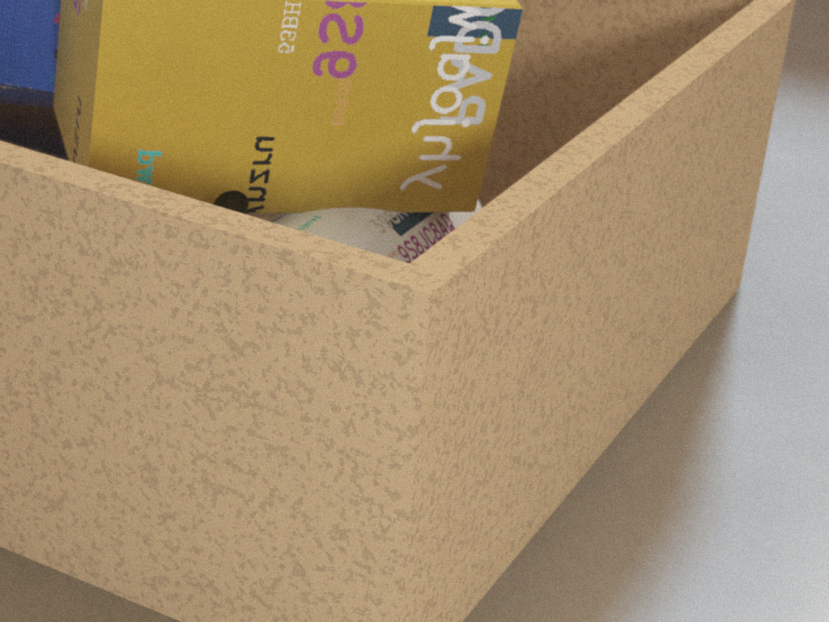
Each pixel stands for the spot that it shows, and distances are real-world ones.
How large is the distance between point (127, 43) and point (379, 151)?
0.297 ft

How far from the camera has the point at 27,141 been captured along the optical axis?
2.412 ft

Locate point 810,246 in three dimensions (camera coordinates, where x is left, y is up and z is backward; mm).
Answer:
(-169, 28, -711)

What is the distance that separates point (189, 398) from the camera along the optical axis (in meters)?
0.420

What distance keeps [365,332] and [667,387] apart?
0.230 meters

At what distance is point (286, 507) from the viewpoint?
1.374 feet

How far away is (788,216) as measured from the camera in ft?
2.423

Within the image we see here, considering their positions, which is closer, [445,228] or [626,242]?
[626,242]

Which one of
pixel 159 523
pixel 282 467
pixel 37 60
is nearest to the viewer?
pixel 282 467

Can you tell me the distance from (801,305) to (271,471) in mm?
311

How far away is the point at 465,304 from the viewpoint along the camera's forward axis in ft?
1.297

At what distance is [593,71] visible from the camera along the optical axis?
2.140 ft

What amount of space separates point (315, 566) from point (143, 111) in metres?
0.154

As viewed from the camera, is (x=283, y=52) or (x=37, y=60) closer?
(x=283, y=52)

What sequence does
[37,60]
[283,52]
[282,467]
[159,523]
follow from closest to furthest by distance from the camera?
[282,467], [159,523], [283,52], [37,60]

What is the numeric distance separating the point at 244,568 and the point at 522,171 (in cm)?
29.3

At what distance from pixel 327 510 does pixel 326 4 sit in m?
0.162

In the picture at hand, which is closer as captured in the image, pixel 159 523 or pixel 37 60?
pixel 159 523

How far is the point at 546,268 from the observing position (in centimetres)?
44.3

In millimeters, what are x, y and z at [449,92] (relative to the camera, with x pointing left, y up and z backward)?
(-11, 69, -524)

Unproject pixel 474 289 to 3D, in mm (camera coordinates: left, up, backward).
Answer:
(-14, 5, -398)

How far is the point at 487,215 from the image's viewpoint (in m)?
0.415

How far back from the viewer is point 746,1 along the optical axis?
61.3cm
